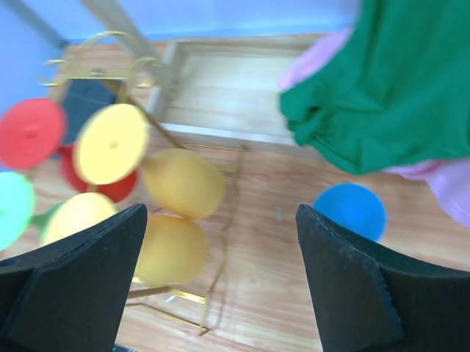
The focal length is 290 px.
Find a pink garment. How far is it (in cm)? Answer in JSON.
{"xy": [448, 177], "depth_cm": 31.2}
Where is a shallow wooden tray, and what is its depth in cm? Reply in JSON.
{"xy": [217, 99], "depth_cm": 63.2}
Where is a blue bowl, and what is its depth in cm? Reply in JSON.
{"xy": [349, 204], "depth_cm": 38.4}
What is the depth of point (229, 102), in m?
0.620
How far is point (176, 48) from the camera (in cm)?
66.0
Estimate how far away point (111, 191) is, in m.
0.384
